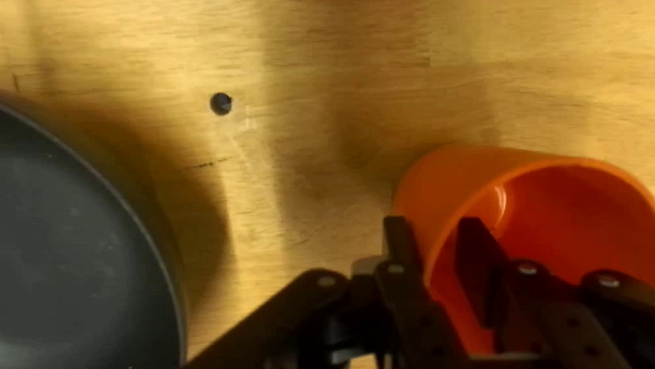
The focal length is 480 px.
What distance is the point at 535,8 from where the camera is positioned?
0.199 m

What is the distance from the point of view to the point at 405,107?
209 millimetres

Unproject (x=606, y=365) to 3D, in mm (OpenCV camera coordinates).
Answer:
(49, 32, 81)

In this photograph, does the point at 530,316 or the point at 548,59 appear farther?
the point at 548,59

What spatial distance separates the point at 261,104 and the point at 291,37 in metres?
0.031

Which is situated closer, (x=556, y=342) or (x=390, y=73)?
(x=556, y=342)

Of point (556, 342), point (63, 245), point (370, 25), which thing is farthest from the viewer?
point (63, 245)

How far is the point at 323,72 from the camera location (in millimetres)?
205

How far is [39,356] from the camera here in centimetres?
23.4

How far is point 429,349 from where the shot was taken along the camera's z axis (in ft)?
0.285

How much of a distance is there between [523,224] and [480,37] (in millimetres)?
84

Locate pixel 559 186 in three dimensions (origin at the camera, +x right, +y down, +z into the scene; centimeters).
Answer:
(9.3, 0.1, 18.7)

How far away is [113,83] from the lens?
205mm

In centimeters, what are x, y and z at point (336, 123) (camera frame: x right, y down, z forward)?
(0.4, -2.7, 21.1)

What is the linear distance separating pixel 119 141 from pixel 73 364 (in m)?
0.112

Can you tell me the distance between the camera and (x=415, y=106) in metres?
0.209

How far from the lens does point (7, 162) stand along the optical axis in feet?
0.690

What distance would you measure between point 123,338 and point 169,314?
42mm

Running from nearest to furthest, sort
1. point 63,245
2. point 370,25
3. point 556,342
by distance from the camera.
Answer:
1. point 556,342
2. point 370,25
3. point 63,245

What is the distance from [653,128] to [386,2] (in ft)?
0.443

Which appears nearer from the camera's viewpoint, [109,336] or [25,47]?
[25,47]

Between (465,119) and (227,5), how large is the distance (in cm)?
11.1

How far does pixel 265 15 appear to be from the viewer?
19.9 centimetres
